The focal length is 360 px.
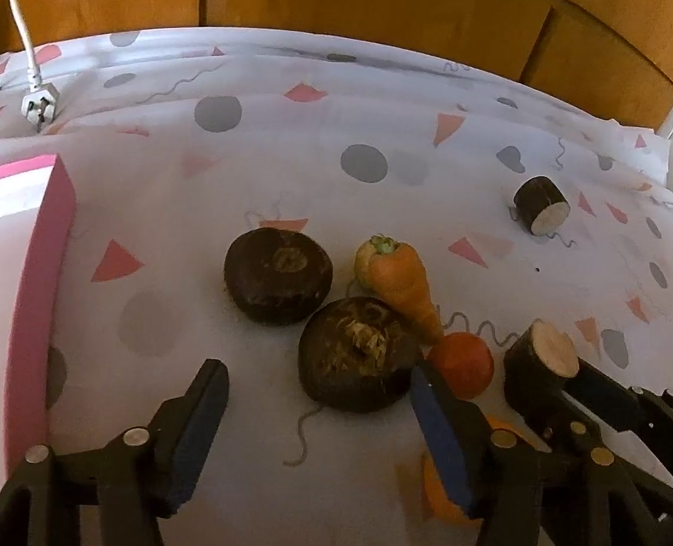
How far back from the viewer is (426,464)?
11.9cm

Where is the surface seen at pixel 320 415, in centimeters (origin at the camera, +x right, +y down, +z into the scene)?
(-0.5, 5.2, 12.4)

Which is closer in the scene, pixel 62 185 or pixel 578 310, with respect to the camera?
pixel 62 185

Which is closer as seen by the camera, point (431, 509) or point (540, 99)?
point (431, 509)

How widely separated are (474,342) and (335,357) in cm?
6.0

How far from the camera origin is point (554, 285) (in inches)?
7.80

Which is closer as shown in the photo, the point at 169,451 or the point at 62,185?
the point at 169,451

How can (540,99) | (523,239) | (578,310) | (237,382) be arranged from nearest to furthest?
(237,382) → (578,310) → (523,239) → (540,99)

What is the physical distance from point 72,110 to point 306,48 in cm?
22.3

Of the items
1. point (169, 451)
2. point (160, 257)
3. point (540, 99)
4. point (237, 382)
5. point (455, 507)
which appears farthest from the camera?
point (540, 99)

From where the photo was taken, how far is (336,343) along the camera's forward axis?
121 mm

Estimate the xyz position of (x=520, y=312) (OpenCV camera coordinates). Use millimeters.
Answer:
(101, 22, 178)

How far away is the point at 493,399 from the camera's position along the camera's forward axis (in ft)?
0.471

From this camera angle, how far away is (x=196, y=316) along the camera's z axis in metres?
0.136

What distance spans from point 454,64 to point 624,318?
11.82 inches

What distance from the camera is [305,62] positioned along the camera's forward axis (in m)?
0.287

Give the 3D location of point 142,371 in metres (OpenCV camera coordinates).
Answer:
(-0.072, 0.037, 0.116)

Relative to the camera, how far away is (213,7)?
267 millimetres

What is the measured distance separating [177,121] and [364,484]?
218 mm

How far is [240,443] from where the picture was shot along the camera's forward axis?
111 mm

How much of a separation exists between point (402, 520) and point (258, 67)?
12.72 inches

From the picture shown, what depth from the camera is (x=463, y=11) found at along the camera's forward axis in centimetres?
29.7

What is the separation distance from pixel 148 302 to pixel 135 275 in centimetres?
1.6
